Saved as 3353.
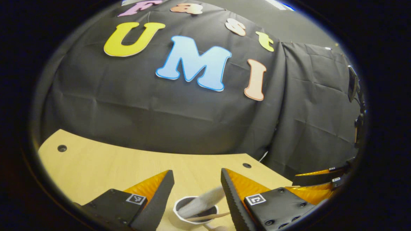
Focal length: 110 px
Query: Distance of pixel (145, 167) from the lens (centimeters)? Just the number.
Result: 33.0
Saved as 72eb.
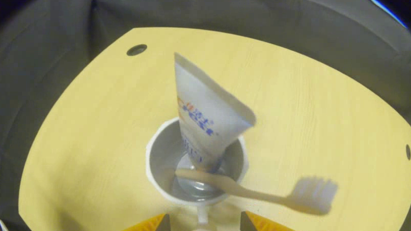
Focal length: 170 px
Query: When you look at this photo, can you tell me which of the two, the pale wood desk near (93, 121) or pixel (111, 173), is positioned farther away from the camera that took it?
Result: pale wood desk near (93, 121)
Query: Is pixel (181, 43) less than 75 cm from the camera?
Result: yes
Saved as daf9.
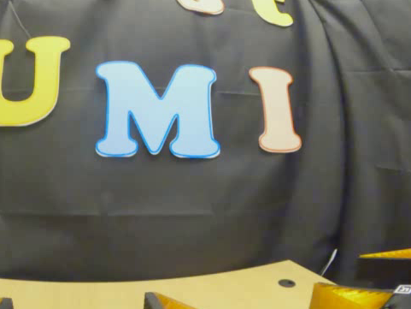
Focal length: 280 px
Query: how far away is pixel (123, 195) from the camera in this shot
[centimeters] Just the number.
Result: 79.8
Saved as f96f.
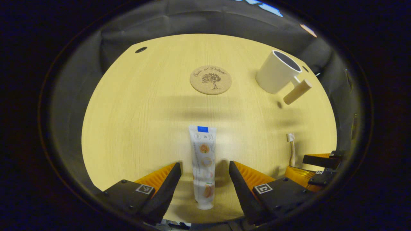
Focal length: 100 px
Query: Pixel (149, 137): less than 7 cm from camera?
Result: no
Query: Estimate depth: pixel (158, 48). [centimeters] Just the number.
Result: 23.9
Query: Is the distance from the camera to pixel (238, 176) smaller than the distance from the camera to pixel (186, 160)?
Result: yes
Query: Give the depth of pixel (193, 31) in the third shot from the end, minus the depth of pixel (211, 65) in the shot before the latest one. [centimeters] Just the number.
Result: -57.3
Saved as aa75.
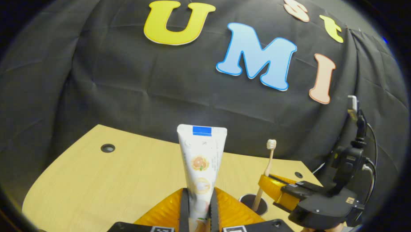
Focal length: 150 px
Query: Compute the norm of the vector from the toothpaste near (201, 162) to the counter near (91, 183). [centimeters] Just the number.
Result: 42.6
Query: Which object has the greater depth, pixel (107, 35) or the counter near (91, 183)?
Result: pixel (107, 35)
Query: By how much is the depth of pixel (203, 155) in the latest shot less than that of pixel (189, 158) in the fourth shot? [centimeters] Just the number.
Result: 5.5
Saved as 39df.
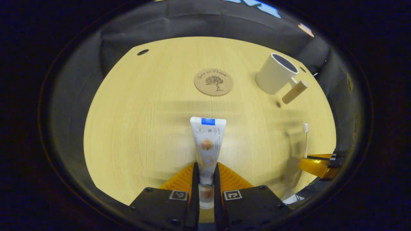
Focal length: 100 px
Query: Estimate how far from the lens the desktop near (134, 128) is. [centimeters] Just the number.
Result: 17.4
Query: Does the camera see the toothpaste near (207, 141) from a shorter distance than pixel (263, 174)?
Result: yes
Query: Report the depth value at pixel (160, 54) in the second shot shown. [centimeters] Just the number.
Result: 33.5
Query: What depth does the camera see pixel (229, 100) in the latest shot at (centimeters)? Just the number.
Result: 21.2
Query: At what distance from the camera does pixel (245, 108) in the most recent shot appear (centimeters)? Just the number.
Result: 20.9
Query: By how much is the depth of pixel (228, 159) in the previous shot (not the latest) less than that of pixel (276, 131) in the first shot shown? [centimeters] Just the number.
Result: 31.5
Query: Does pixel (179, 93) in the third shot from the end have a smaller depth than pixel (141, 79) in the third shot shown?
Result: yes
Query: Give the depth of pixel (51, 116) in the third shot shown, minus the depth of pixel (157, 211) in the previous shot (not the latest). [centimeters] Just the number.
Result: 62.8
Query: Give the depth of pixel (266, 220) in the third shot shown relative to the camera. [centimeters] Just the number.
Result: 102.6
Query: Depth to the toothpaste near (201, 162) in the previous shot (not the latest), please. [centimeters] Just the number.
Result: 9.9
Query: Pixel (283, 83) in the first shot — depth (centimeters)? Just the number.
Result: 88.0
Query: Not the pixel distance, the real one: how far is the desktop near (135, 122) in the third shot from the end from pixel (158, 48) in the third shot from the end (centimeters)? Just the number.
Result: 28.7
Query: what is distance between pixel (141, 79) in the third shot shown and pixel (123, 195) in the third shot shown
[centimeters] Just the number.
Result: 41.7
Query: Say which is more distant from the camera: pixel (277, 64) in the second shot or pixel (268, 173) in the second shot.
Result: pixel (277, 64) in the second shot
